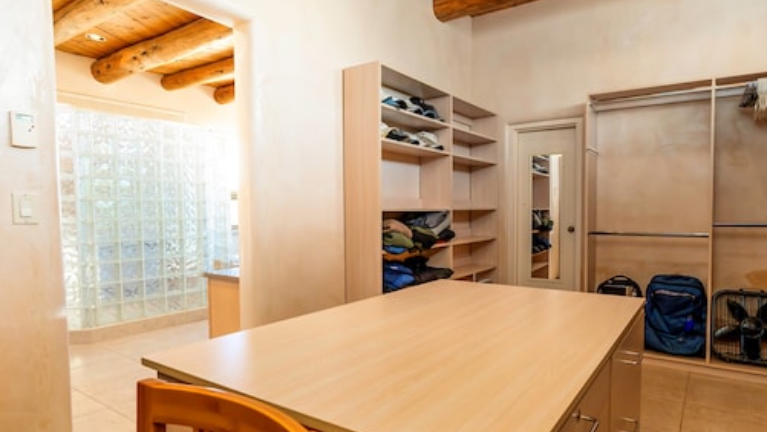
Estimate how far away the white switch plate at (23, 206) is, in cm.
155.9
